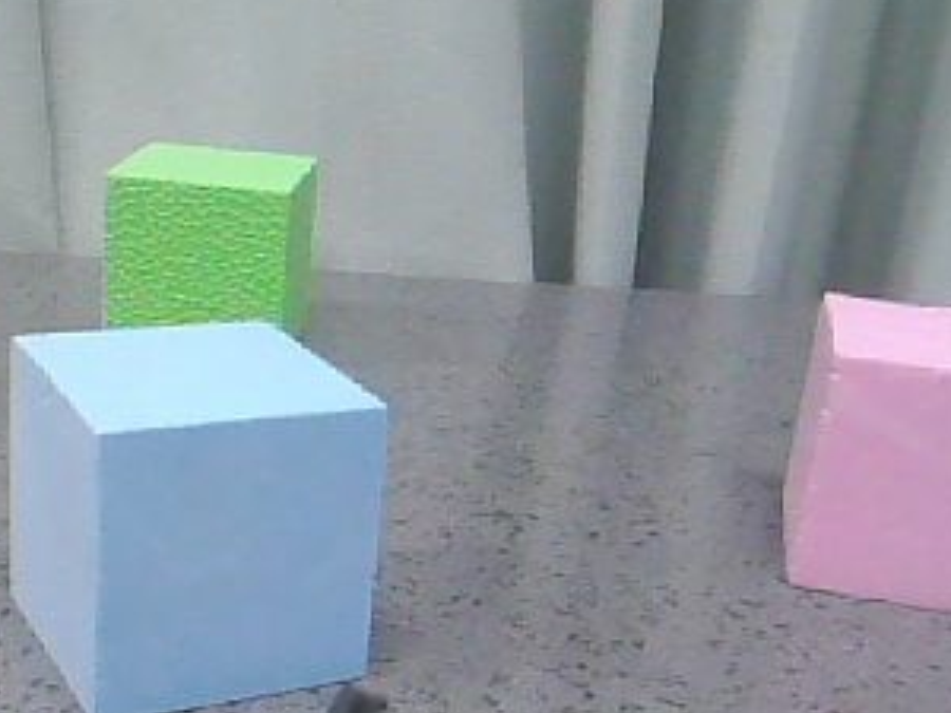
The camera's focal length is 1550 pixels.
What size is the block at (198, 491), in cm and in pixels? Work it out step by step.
Actual size: about 8.1 cm
Opposite edges: (198, 327), (198, 705)
Size in pixels = 705 - 327 = 378 px
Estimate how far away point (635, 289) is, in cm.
64.5
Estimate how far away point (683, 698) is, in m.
0.326
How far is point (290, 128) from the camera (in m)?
0.631
